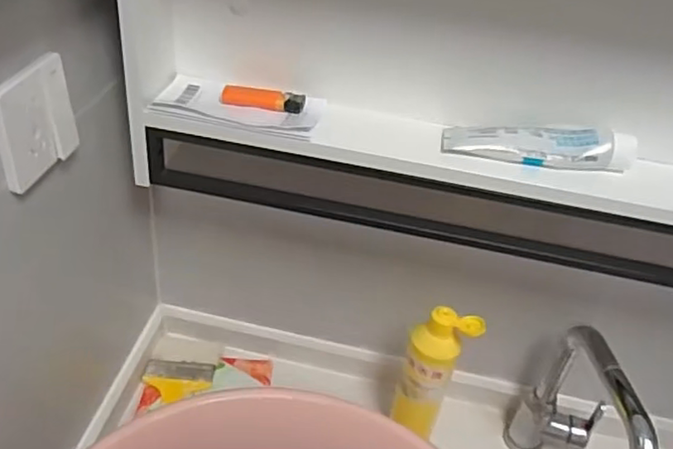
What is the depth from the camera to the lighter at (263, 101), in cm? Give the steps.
Edge pixels: (221, 93), (305, 105)
True size across the view ≈ 8.3 cm
Size in pixels = sqrt((305 - 221)^2 + (105 - 93)^2) = 85 px
Focal length ≈ 630 px
Distance = focal length * true size / size in pixels = 630 * 8.3 / 85 = 61.5 cm
